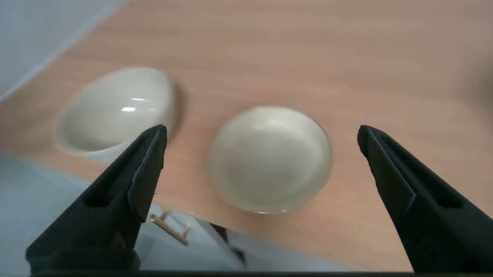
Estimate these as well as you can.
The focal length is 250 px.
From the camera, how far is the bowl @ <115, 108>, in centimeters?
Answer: ~37.4 cm
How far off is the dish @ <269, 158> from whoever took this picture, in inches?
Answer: ~12.3 in
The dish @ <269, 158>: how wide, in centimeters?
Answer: ~14.1 cm
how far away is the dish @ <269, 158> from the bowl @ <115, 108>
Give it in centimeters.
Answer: ~24.0 cm
